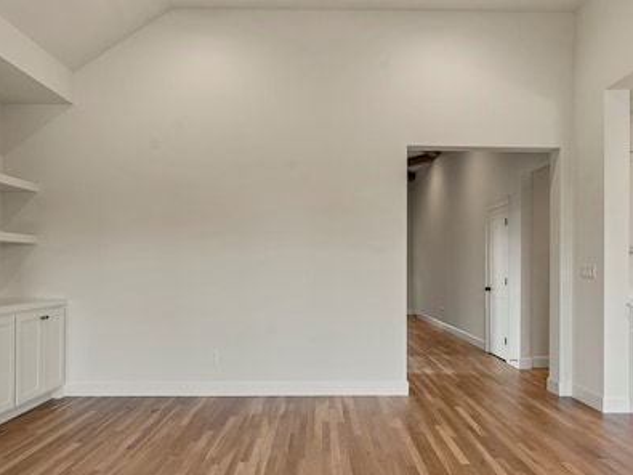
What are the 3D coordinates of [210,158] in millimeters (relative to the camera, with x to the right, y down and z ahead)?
(-1034, -774, 4887)

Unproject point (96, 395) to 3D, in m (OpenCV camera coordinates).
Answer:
(-2.11, 1.52, 4.74)

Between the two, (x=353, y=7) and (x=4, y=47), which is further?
(x=353, y=7)

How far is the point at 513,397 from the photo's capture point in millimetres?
4653

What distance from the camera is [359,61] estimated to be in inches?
194

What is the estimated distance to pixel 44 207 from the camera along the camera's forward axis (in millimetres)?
4845

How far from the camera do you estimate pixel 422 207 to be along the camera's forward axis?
11.6 m

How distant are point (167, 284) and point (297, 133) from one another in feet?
6.40

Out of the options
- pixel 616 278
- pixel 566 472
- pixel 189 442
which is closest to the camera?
pixel 566 472

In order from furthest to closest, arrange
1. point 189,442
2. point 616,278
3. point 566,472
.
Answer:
point 616,278, point 189,442, point 566,472

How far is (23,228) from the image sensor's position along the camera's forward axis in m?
4.83

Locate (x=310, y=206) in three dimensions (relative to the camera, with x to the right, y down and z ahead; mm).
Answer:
(-58, -304, 4867)

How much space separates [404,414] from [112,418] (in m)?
2.43

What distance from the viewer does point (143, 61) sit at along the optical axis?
4930 millimetres

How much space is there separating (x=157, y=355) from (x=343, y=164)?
260 cm

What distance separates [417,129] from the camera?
4880mm

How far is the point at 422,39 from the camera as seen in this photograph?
4.94 metres

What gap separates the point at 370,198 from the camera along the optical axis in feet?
16.0

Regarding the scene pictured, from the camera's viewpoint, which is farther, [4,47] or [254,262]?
[254,262]

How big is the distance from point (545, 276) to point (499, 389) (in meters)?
1.85

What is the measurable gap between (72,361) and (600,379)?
487 cm

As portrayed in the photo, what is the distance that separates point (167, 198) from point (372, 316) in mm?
2325

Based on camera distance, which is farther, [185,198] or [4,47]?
[185,198]
